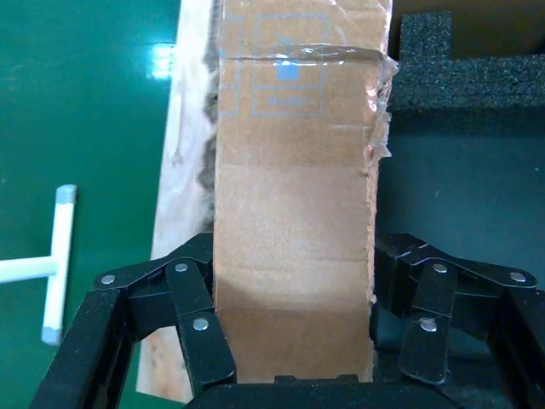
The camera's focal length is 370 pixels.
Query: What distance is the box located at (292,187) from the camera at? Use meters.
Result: 0.121 meters.
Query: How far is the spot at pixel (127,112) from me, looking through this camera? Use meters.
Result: 0.424 meters.
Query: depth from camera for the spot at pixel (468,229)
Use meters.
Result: 0.343 meters.
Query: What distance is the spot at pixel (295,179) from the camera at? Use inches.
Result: 4.8 inches.
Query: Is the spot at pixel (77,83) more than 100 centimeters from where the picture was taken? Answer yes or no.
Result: No.
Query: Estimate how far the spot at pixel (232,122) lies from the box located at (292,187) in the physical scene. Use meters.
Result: 0.029 meters.
